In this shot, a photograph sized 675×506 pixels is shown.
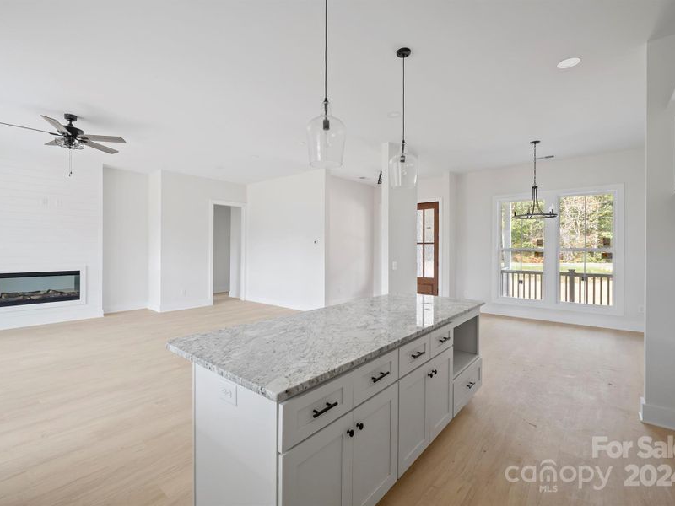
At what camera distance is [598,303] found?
537 centimetres

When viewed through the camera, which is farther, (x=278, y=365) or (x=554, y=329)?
(x=554, y=329)

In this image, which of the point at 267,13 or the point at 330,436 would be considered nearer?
the point at 330,436

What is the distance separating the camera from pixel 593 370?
352 cm

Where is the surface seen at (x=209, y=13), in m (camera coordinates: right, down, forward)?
(-0.81, -1.53, 2.09)

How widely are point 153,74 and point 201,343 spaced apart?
2.52m

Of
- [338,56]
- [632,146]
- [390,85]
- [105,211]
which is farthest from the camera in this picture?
[105,211]

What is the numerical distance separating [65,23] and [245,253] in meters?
5.81

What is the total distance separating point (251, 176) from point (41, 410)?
5.22 metres

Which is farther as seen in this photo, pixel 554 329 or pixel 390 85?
pixel 554 329

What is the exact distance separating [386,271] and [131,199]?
535cm

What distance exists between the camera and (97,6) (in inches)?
79.8

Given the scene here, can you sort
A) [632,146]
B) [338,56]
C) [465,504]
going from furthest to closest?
1. [632,146]
2. [338,56]
3. [465,504]

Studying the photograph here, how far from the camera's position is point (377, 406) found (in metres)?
1.53

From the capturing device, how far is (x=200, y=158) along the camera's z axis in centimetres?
556

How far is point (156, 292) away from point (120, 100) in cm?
415

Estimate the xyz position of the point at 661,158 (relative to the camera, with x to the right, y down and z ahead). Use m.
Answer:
(2.32, -0.67, 2.38)

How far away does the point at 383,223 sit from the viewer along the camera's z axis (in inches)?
178

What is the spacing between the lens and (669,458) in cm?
209

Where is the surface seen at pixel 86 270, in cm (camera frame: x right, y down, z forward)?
(-444, 31, 580)

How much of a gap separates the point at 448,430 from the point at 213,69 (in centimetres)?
338

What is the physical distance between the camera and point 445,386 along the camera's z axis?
218cm

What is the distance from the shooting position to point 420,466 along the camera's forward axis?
6.48ft
